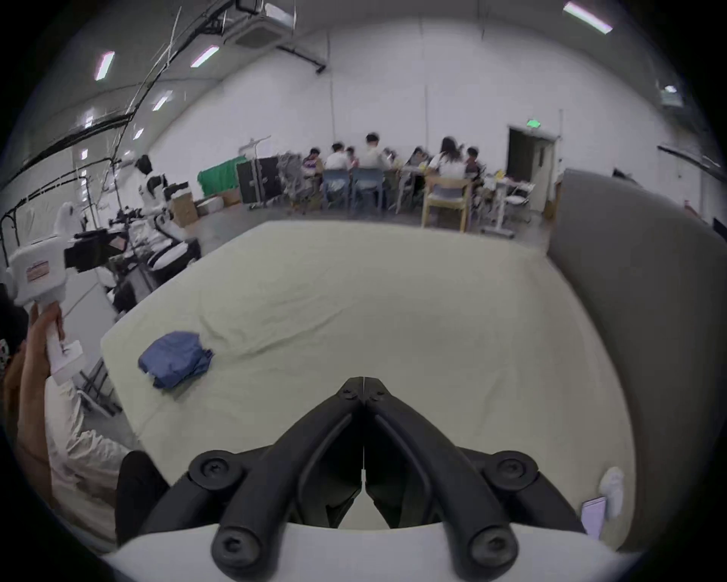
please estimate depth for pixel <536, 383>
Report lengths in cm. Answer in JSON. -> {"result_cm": 37.0}
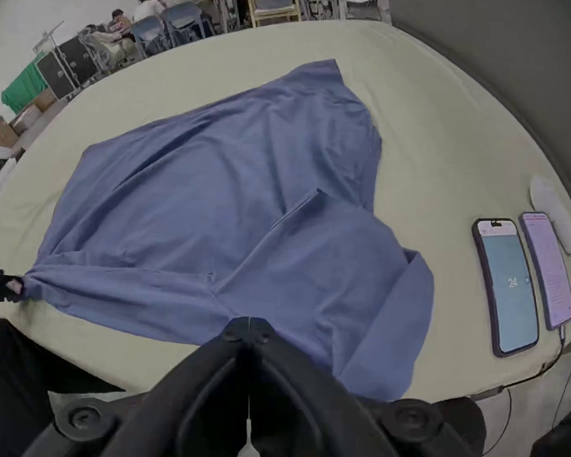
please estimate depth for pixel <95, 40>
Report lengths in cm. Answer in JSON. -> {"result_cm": 194.4}
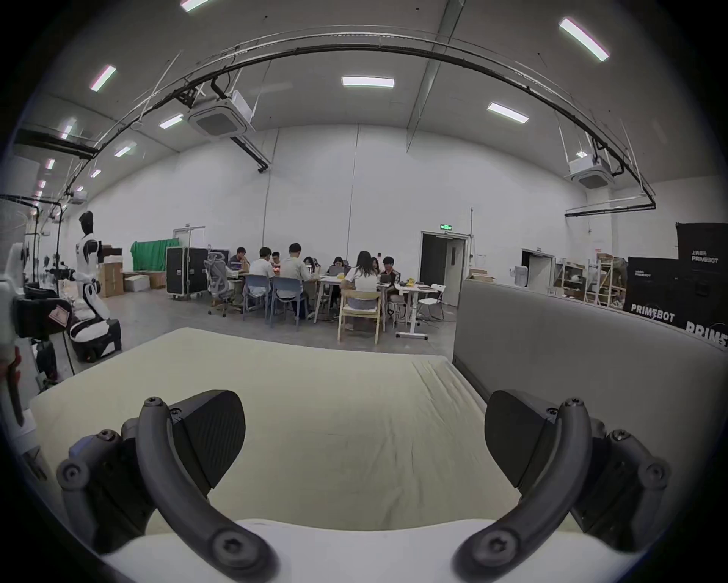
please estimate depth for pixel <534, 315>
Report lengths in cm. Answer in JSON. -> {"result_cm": 57.6}
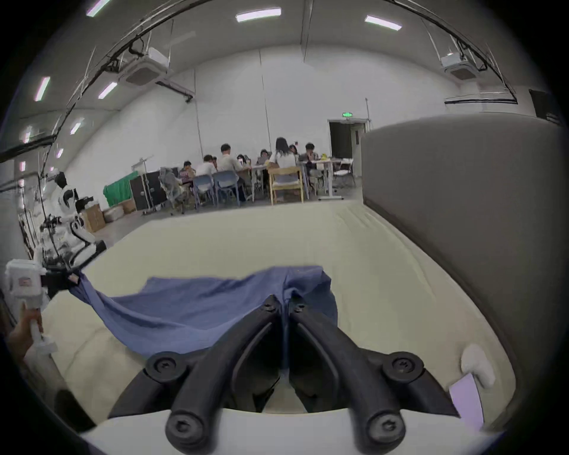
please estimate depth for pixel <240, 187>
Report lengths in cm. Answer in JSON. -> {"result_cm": 338.6}
